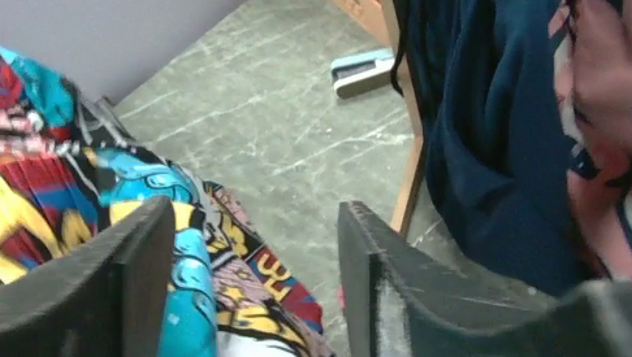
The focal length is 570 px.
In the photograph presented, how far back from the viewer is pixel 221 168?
0.760m

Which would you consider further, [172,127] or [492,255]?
[172,127]

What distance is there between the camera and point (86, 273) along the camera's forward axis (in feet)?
0.308

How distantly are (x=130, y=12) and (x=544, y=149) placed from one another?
2.307 feet

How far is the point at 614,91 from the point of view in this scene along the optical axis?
32.3 cm

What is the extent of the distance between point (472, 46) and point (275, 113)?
0.510 m

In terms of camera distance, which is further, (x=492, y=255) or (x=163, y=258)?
(x=492, y=255)

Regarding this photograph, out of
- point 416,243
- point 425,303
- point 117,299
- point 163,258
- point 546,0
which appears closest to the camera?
point 425,303

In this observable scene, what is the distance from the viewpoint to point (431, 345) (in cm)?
7.7

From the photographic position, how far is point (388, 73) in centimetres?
73.2

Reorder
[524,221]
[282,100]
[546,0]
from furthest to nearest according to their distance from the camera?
[282,100]
[524,221]
[546,0]

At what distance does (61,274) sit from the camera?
0.308 ft

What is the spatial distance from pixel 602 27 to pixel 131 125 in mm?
686

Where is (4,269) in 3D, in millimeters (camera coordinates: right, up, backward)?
(-73, -21, -128)

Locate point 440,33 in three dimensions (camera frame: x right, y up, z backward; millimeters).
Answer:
(109, 129, -498)

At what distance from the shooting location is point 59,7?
75.3 centimetres

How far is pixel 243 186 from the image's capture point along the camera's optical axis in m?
0.735

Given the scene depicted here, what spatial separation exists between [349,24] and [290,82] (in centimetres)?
12.6

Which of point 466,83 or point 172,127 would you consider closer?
point 466,83

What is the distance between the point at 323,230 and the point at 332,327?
0.115m

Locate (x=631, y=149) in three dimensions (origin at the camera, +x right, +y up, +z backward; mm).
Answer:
(186, 17, -344)

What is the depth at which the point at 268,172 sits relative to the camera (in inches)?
28.92

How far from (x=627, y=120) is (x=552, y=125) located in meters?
0.070
